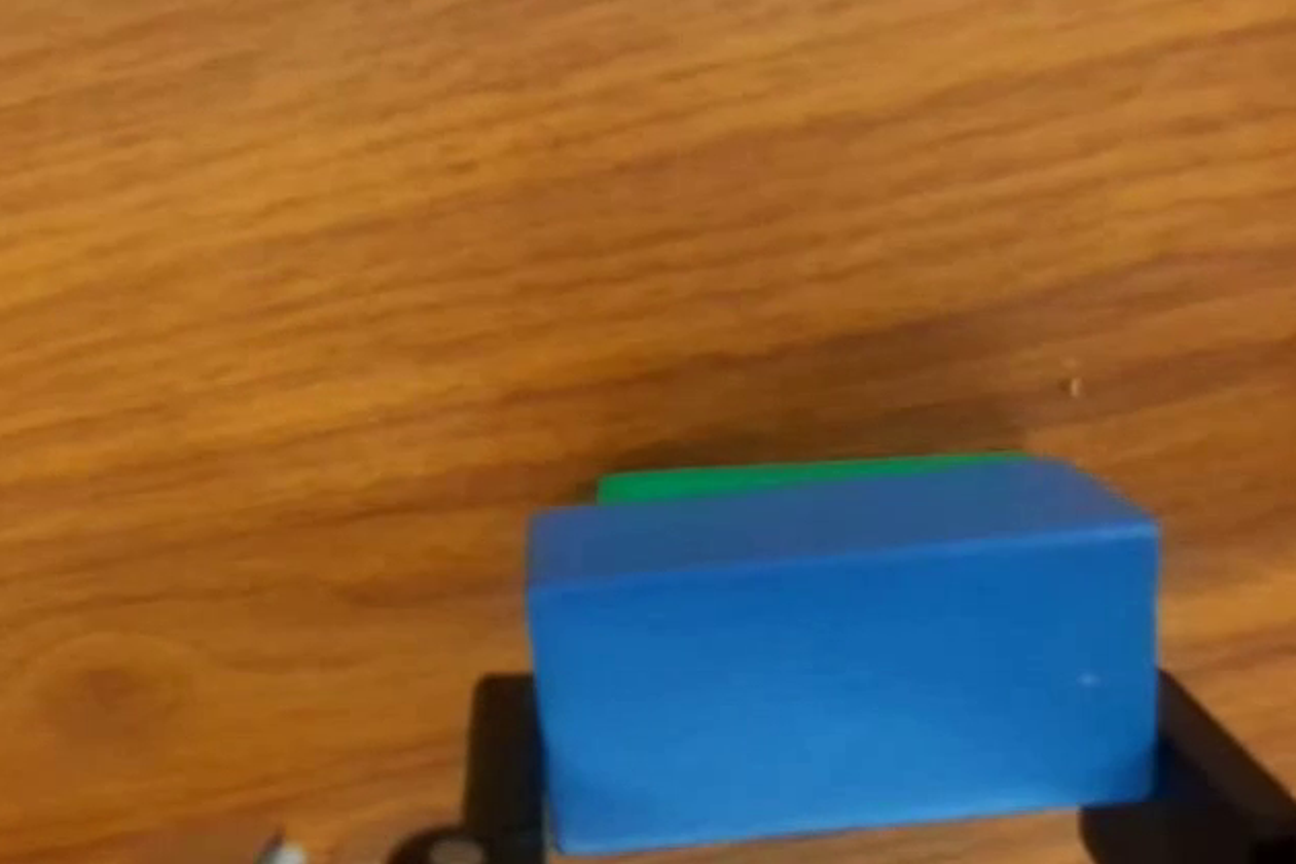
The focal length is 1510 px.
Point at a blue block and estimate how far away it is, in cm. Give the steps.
Pixel: (842, 653)
Edges: (537, 685), (1155, 622)
Size in the image = √((1155 - 537)² + (685 - 622)²) = 621 px
Real size ≈ 6.4 cm
Depth = focal length × real size / size in the image = 1510 × 6.4 / 621 = 15.6 cm
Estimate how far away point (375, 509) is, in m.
0.223
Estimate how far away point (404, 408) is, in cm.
21.8
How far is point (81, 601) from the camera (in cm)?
22.7
